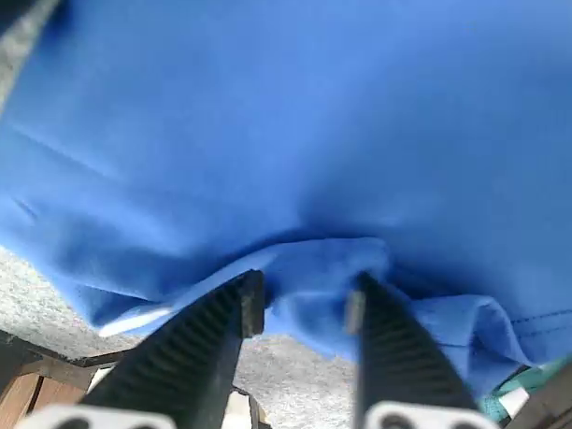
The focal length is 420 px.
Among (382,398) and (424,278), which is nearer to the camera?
(382,398)

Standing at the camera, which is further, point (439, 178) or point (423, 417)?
point (439, 178)

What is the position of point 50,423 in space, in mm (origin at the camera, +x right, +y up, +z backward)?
(-39, -35, -70)

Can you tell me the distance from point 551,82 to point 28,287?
0.237m

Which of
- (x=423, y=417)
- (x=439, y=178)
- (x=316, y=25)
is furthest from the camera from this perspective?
(x=439, y=178)

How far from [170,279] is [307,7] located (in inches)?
4.53

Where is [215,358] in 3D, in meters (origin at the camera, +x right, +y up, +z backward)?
(-0.016, -0.032, -0.094)

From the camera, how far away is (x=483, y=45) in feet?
0.341

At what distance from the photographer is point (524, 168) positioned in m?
0.125

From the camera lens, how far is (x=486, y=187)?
132mm

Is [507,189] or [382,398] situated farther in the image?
[507,189]

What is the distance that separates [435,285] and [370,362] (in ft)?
0.260

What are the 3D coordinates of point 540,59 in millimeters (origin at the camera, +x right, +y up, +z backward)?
(61, 37, -104)

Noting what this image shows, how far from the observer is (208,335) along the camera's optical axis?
0.100 m

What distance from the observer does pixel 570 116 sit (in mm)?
112

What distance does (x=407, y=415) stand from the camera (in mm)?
74

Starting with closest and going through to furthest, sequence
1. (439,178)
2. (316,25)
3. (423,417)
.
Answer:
(423,417) → (316,25) → (439,178)

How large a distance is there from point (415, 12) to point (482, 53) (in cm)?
2.0

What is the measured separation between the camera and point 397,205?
0.142 metres

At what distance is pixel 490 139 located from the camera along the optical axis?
0.397 feet

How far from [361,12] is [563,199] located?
0.269 ft

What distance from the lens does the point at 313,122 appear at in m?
0.127

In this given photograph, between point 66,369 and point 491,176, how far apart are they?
0.274 meters
